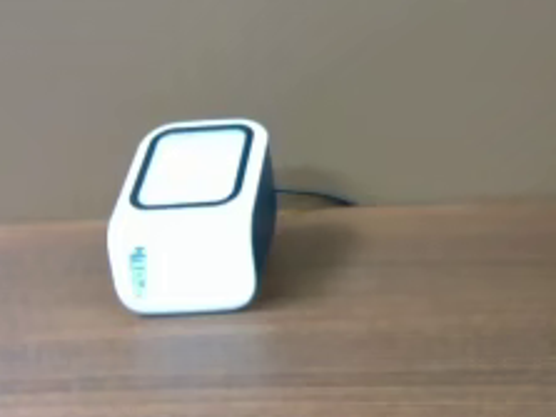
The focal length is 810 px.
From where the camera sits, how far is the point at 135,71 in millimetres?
648

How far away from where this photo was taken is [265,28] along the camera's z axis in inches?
24.08

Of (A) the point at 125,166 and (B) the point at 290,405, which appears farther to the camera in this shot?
(A) the point at 125,166

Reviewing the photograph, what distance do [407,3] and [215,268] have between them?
23.4 cm

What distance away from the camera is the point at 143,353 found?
1.647 ft

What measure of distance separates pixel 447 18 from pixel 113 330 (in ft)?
1.017

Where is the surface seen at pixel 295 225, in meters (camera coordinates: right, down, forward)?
(0.016, 0.013, 0.633)

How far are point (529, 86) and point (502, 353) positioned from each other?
23.7 centimetres

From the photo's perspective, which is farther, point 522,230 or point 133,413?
point 522,230

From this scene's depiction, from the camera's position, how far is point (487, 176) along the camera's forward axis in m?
0.621

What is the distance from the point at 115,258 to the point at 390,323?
173 millimetres

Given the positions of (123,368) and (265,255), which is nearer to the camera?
(123,368)

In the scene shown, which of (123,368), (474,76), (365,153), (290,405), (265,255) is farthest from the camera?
(365,153)

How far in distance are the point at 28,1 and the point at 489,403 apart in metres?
0.450

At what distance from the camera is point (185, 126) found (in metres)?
0.594

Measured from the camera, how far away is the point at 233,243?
508 mm

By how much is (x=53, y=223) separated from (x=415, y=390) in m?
0.391

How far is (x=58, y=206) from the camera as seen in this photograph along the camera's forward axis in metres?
0.713

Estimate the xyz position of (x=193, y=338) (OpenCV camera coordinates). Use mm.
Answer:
(-48, 78, 507)

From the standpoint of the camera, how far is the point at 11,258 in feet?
2.163

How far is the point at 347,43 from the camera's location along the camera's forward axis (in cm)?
60.2

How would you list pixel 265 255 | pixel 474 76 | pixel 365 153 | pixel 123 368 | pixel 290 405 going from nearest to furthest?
pixel 290 405, pixel 123 368, pixel 265 255, pixel 474 76, pixel 365 153

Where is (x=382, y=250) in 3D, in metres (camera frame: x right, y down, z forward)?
(0.075, 0.030, 0.570)
